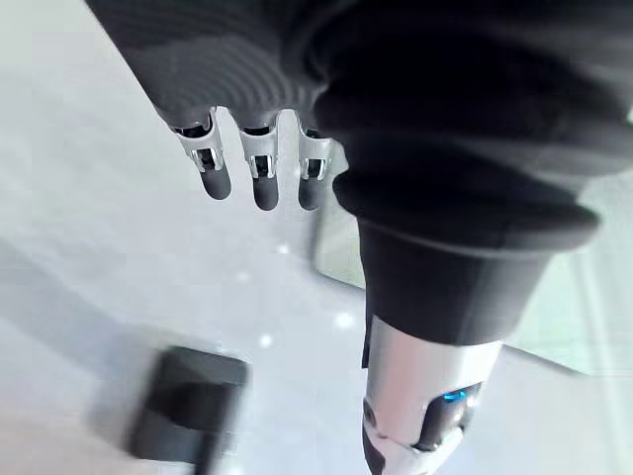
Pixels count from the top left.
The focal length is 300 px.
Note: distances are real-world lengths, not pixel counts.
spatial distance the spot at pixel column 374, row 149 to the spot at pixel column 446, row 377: 5.9cm
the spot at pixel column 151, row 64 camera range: 6.7cm
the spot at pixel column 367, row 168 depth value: 6.0cm
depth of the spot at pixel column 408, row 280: 6.3cm
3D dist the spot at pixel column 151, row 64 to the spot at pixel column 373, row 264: 6.8cm
